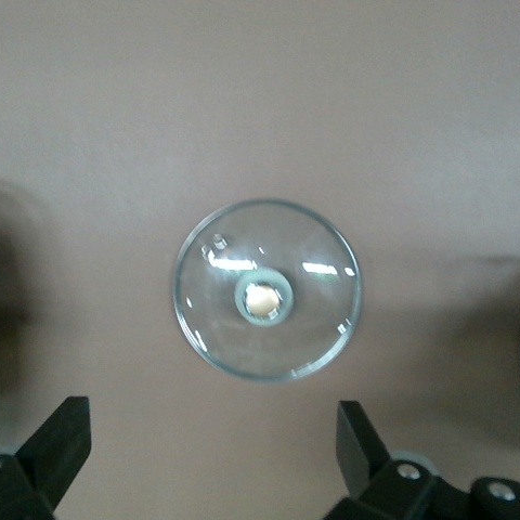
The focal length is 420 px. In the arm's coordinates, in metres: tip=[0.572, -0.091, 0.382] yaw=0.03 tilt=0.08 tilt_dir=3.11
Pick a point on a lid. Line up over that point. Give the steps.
Lid: at (267, 275)
Going straight down, the gripper lands at: (255, 294)
Error right in the image: about 0.013 m
Error up in the image: about 0.020 m
Image right, in the arm's axes = (cos(yaw), sin(yaw)) = (cos(0.03), sin(0.03)) = (1.000, 0.030)
Image up, in the arm's axes = (-sin(yaw), cos(yaw)) = (-0.030, 1.000)
Move = error right * image right + error up * image up = 0.013 * (1.000, 0.030) + 0.020 * (-0.030, 1.000) = (0.012, 0.020) m
Goal = tip + move = (0.572, -0.091) + (0.012, 0.020) = (0.584, -0.071) m
Distance to move = sqrt(0.012^2 + 0.020^2) = 0.023 m
Lined up already (within 0.02 m)? 0.023 >= 0.02, so no
